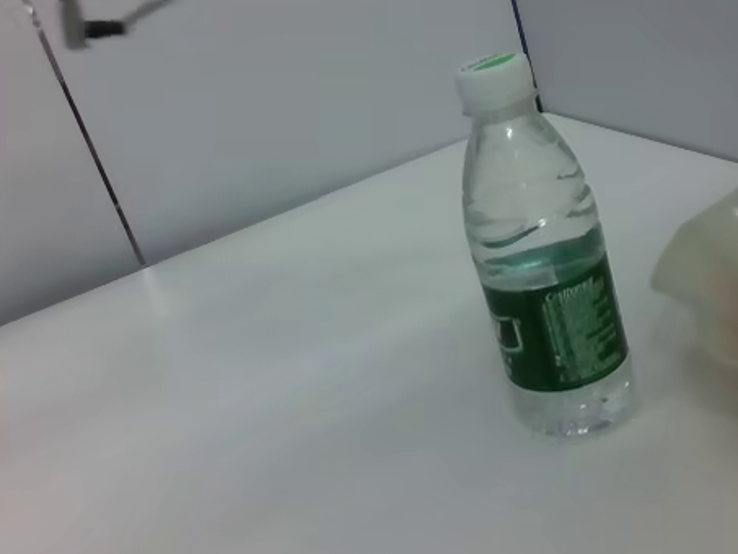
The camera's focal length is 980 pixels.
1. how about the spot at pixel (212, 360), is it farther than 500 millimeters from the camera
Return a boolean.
true
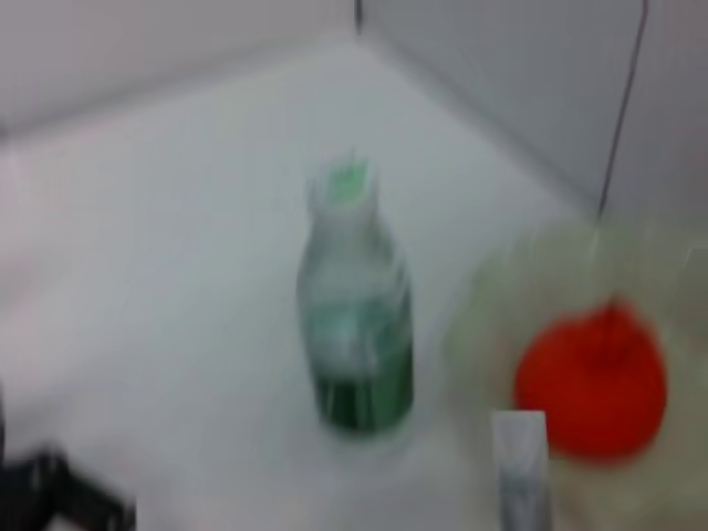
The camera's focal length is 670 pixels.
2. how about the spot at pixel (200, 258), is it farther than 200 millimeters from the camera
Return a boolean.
true
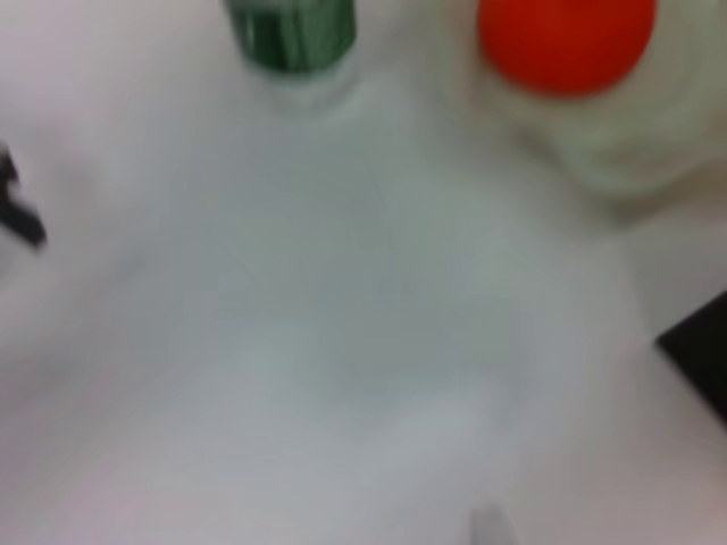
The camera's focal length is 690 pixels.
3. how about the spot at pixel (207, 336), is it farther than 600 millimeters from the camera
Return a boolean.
false
